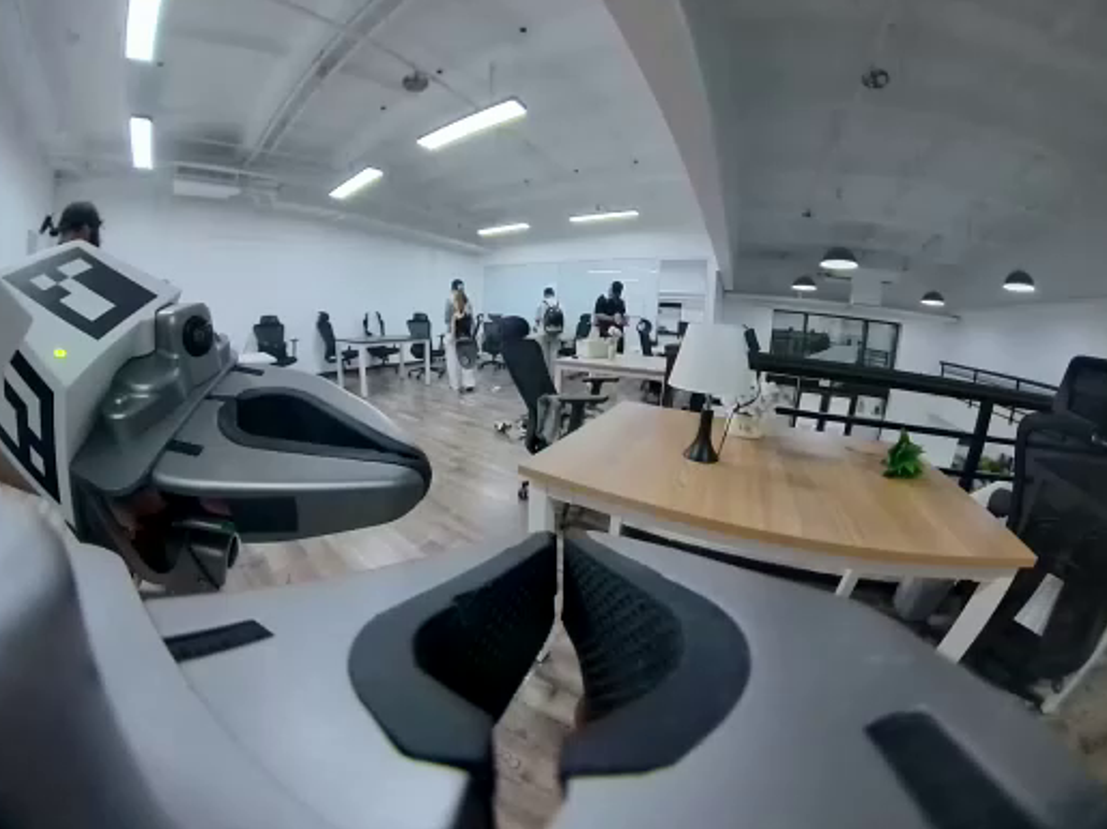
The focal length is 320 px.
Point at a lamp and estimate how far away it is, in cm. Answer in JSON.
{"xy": [712, 361], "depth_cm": 76.0}
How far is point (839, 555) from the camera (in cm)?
45.2
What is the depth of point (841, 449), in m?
0.908
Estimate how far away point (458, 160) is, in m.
4.650
